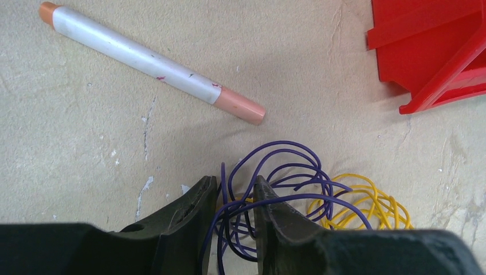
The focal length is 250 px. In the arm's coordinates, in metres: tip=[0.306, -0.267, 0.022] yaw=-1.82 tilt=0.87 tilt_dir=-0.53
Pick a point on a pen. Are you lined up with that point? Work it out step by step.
Pen: at (71, 24)
Going straight down, the gripper lands at: (230, 179)
Gap right in the picture ≈ -0.082 m
Gap up in the picture ≈ 0.080 m
Picture right, in the arm's axes = (cos(yaw), sin(yaw)) = (cos(-1.82), sin(-1.82)) = (-0.247, -0.969)
Picture up, in the arm's axes = (-sin(yaw), cos(yaw)) = (0.969, -0.247)
Move = gap right · picture right + gap up · picture up = -0.082 · (-0.247, -0.969) + 0.080 · (0.969, -0.247) = (0.098, 0.060) m
Goal = tip + move = (0.306, -0.267) + (0.098, 0.060) = (0.404, -0.207) m
Distance to move = √(0.098² + 0.060²) = 0.115 m
Lined up (within 0.02 m)? 0.115 ≥ 0.02, so no
